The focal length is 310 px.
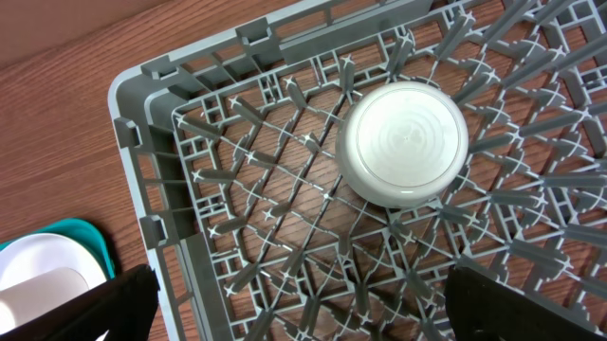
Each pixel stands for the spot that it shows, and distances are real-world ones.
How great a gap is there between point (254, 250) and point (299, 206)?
0.072 meters

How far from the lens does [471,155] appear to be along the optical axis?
0.319 meters

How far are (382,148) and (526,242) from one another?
0.606 ft

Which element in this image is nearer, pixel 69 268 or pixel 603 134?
pixel 603 134

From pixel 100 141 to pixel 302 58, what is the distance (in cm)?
28.1

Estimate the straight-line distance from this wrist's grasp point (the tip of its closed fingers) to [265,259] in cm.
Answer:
26.3

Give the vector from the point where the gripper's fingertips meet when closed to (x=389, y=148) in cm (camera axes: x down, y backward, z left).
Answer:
(-5.2, -15.3, -7.1)

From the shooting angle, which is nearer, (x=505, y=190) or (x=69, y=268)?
(x=505, y=190)

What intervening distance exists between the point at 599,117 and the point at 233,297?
0.427m

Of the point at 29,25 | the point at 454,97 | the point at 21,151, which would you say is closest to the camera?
the point at 454,97

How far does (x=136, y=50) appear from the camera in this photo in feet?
1.298

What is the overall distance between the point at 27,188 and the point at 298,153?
0.372 m

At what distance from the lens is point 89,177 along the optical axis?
396mm

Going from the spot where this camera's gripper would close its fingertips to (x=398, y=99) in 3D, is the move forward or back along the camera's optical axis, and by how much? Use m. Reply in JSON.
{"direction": "forward", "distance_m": 0.153}

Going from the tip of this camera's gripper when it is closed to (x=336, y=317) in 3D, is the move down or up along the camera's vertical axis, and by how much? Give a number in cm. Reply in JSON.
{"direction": "down", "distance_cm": 12.2}

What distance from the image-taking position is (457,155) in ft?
0.798

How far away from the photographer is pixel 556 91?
0.309m

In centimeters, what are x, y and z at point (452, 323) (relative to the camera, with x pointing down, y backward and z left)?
(4.6, -9.2, -4.6)

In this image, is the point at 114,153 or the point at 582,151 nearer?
the point at 582,151

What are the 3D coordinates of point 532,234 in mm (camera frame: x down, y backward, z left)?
(66, -306, -233)

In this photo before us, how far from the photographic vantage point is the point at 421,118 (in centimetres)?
24.6

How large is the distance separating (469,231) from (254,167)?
23.9 cm

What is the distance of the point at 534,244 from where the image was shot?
30.6 cm

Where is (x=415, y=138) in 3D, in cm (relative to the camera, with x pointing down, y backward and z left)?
(-2.4, -24.5, -9.2)

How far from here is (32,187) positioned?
0.408 metres

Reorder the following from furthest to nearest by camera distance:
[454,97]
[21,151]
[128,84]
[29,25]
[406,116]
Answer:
[21,151]
[29,25]
[454,97]
[128,84]
[406,116]

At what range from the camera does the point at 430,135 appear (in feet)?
0.802
